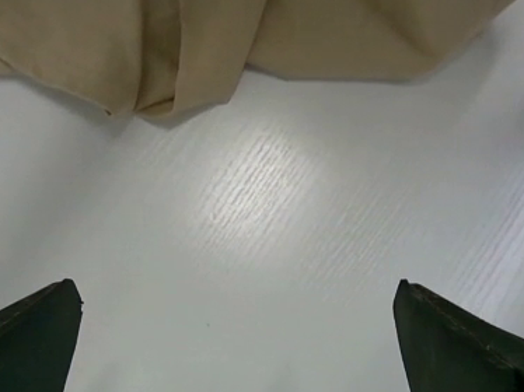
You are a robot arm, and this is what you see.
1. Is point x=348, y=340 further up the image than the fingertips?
no
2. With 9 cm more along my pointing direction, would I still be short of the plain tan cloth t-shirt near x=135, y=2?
yes
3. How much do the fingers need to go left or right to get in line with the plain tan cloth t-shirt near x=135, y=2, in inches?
left 2.6 in
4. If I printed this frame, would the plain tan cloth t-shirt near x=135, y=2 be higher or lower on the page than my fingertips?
higher
